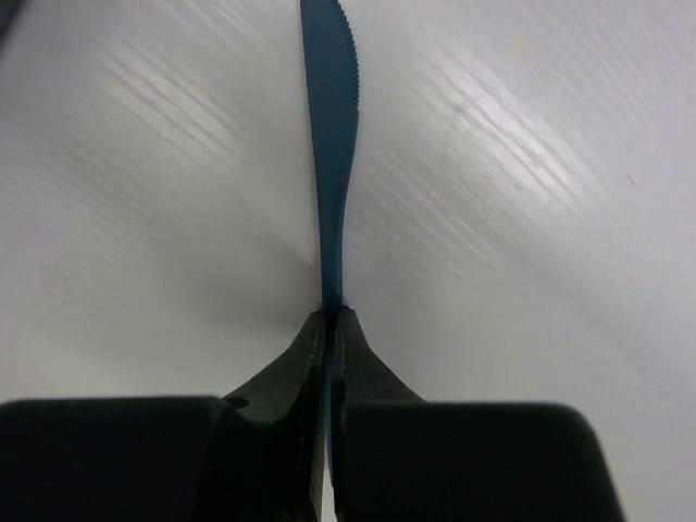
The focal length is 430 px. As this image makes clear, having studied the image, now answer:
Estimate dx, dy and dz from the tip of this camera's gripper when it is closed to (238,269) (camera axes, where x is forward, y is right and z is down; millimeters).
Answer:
(-6, -32, -17)

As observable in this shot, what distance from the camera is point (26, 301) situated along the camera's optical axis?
0.14 metres

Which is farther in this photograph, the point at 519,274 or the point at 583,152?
the point at 519,274

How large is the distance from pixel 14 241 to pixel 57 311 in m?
0.03

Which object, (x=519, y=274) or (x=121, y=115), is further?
(x=519, y=274)

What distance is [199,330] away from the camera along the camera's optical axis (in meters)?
0.15

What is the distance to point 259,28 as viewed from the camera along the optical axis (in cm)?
11.0

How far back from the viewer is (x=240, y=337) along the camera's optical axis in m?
0.16

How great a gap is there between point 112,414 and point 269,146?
0.334 ft

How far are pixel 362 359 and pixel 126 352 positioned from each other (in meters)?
0.10

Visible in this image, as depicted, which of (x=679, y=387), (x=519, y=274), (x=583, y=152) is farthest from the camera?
(x=679, y=387)

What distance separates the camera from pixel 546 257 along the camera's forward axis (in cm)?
15.0

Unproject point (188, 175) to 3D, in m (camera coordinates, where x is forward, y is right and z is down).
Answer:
(0.126, -0.048, -0.026)

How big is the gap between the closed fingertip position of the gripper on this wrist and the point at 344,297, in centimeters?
0.8

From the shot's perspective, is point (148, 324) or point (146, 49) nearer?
point (146, 49)

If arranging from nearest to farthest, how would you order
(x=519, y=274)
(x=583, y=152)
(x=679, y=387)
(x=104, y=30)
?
(x=104, y=30) → (x=583, y=152) → (x=519, y=274) → (x=679, y=387)

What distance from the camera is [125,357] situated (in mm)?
157

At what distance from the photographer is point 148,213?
131 mm

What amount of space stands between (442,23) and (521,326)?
0.362ft

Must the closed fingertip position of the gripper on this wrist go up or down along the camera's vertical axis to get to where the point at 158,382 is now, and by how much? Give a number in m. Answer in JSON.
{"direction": "down", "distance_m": 0.026}

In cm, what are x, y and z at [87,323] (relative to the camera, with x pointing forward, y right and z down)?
(14.8, -9.1, 2.1)

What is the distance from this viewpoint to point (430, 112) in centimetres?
12.3

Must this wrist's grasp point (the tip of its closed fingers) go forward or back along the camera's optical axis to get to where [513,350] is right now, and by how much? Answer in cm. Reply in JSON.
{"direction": "forward", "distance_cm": 2.1}

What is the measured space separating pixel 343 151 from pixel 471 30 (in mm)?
47

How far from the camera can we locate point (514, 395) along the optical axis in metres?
0.18

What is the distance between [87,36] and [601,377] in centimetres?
21.8

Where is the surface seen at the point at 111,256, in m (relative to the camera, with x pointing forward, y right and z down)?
(0.137, -0.076, -0.003)
